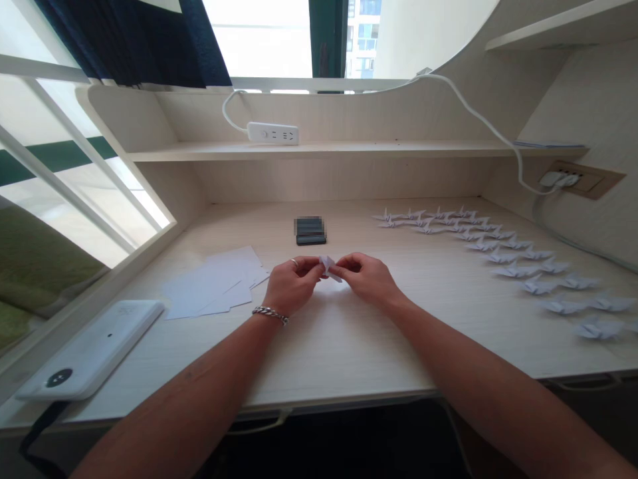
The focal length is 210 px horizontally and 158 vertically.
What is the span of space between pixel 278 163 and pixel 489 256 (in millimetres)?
652

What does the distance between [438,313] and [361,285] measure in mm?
147

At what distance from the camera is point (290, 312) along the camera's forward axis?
28.4 cm

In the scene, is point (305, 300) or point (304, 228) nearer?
point (305, 300)

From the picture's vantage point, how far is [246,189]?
70.3 cm

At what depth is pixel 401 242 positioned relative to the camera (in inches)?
19.36

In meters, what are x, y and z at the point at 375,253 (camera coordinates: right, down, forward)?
(0.126, 0.044, 0.458)

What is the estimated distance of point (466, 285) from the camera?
1.189 feet

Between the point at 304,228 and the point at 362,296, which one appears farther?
the point at 304,228

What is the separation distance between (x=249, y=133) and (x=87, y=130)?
0.333 m

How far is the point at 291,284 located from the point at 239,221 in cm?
40.8

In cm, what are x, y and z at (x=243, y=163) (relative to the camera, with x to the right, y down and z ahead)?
(-22.7, -30.8, 65.6)

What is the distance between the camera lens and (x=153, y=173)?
0.658 meters

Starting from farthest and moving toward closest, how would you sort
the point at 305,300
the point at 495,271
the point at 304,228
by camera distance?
the point at 304,228
the point at 495,271
the point at 305,300

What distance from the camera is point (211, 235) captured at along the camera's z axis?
560mm

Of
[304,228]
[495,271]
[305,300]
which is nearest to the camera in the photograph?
[305,300]

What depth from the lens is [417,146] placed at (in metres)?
0.518

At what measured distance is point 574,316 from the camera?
294mm

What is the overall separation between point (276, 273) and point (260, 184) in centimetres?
51.6

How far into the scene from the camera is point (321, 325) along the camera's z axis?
330mm

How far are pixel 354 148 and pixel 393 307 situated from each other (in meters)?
0.465

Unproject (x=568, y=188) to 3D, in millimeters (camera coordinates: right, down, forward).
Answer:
(605, -164, 473)

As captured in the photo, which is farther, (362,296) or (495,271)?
(495,271)
